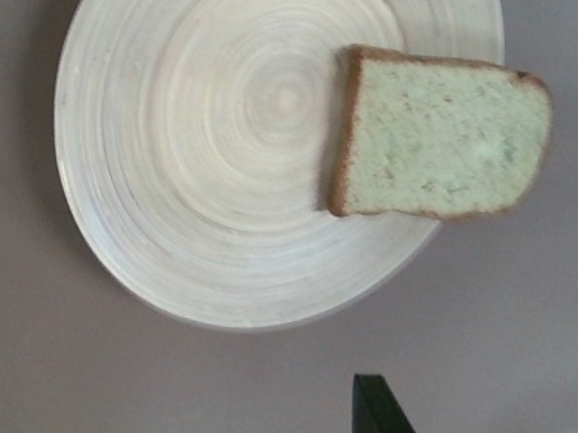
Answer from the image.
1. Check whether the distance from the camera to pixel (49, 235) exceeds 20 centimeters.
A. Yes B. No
A.
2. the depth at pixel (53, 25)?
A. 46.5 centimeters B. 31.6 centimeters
B.
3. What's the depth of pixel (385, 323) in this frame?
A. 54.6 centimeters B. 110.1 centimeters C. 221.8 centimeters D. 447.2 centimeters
A.
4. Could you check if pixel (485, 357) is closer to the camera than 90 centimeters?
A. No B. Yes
B.
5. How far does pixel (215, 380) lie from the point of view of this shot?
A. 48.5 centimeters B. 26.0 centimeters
A.
